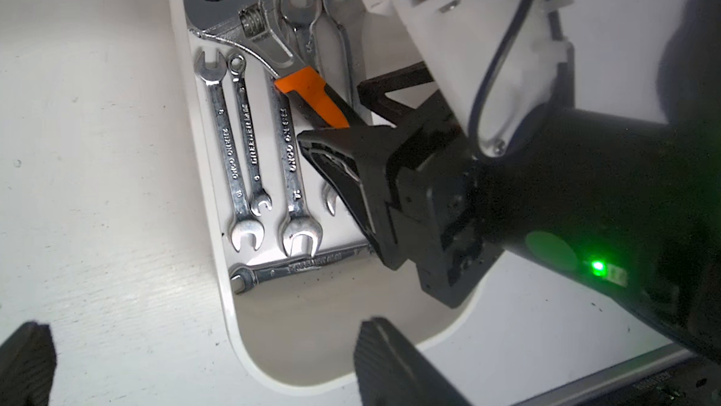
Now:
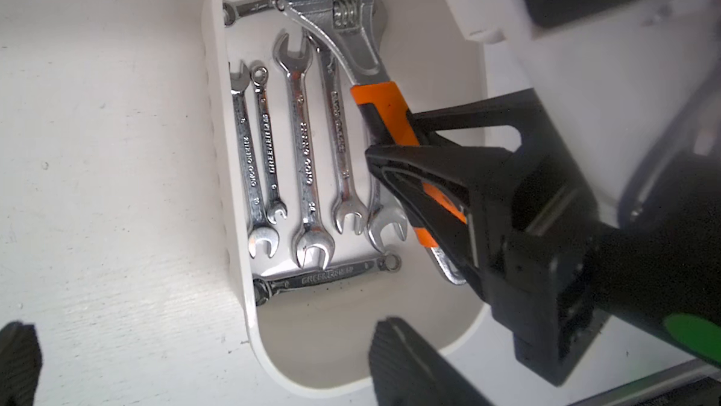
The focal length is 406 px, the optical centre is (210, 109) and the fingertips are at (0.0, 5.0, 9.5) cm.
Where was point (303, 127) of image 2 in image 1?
[284, 113]
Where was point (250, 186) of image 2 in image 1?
[232, 179]
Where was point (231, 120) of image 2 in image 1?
[204, 113]
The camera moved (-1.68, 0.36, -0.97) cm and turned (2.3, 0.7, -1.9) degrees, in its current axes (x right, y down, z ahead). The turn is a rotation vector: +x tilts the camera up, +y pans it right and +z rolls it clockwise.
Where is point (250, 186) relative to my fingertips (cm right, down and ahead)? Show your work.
Match in image 1: (232, 179)
Lens distortion: small
With the camera's turn undone = (232, 179) rotated by (-2.3, -0.7, 1.9) degrees = (225, 196)
Parallax in x = 225 − 250 = -25 px
Pixels from centre = 225 − 210 = 15 px
Depth = (focal length × move right − pixels from centre × move ahead) ÷ parallax = (406 × (-1.68) − 15 × (-0.97)) ÷ (-25) = (-682.08 − (-14.55)) ÷ (-25) = -667.53 ÷ (-25) = 26.7 cm
Right of the camera ≈ 2.6 cm
Down from the camera ≈ 4.8 cm
From the fingertips = (right, down, depth) − fingertips = (2.6, 4.8, 26.7) − (0.0, 5.0, 9.5) = (2.6, -0.2, 17.2) cm
Between the fingers? no
